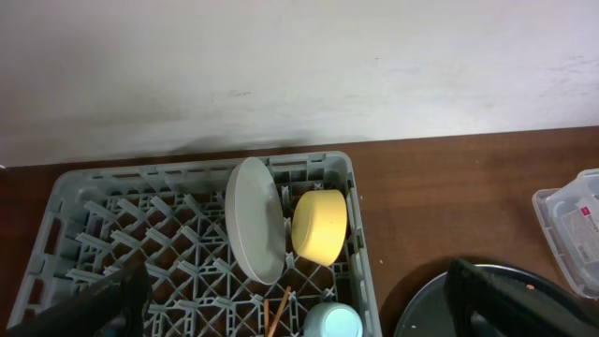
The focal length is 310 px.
[request] Figure out the distance from the fingertips to the chopstick at 287,290. Report lengths in inches.
[reply] 16.6
